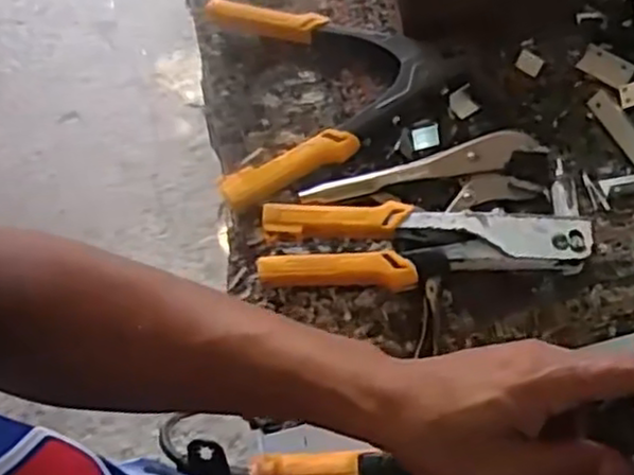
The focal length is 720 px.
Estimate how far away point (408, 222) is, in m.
0.522
